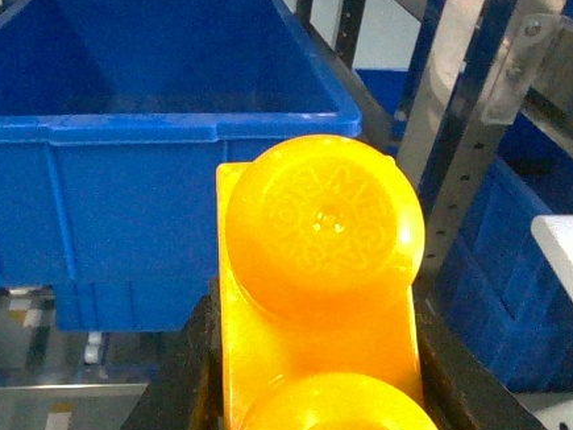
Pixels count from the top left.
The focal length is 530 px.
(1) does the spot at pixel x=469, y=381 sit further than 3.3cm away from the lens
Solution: Yep
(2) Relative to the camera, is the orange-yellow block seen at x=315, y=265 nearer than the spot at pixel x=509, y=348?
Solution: Yep
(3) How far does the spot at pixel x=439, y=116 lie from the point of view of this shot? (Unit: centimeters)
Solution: Around 57.9cm
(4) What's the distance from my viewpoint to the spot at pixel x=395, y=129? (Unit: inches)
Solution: Around 24.3in
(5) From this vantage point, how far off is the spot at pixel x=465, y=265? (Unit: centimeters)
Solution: Around 86.7cm
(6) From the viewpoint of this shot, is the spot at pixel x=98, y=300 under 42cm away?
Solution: Nope
